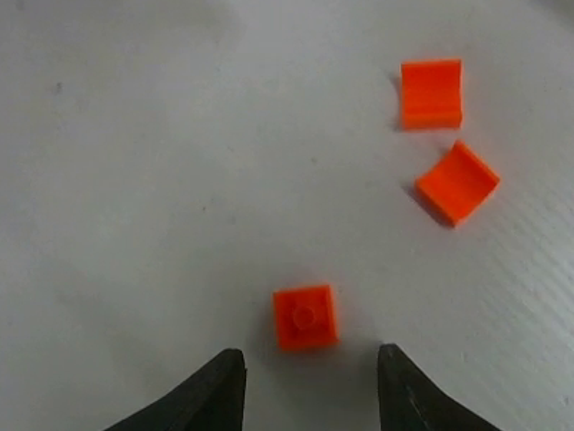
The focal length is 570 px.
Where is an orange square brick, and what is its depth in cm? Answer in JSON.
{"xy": [460, 182], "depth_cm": 14.9}
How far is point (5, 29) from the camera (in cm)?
17.7
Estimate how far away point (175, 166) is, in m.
0.165
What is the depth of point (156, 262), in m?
0.164
